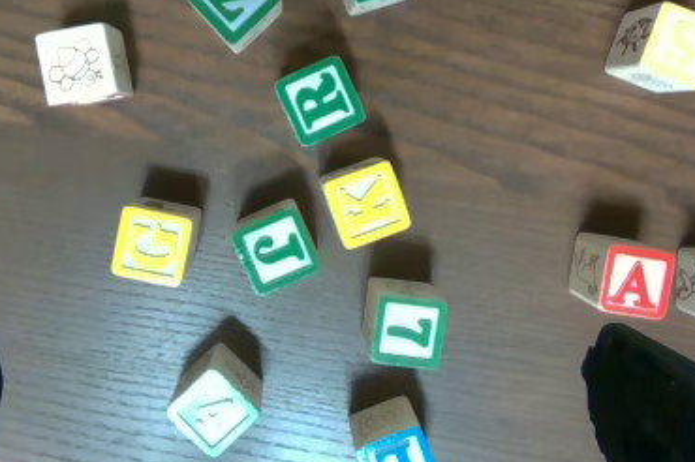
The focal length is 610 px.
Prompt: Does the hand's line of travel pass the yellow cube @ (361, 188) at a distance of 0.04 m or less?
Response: No

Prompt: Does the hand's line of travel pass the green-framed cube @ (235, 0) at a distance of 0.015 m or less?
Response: No

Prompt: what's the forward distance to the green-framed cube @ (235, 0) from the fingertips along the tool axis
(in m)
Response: ~0.182 m

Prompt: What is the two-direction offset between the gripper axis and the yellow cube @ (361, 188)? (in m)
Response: Right by 0.031 m / down by 0.057 m

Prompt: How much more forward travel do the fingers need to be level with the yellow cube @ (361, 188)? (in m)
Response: ~0.151 m

